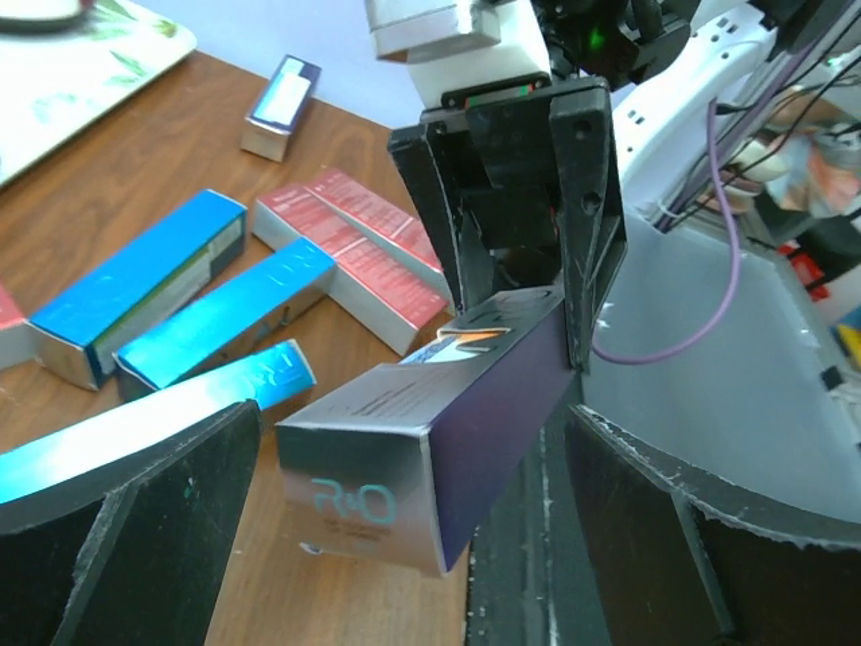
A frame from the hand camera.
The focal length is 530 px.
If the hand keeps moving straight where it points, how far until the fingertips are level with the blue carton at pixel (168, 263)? roughly 21.4 cm
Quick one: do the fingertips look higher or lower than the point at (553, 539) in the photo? higher
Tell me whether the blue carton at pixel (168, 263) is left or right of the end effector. left
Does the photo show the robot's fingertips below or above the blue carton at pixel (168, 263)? below
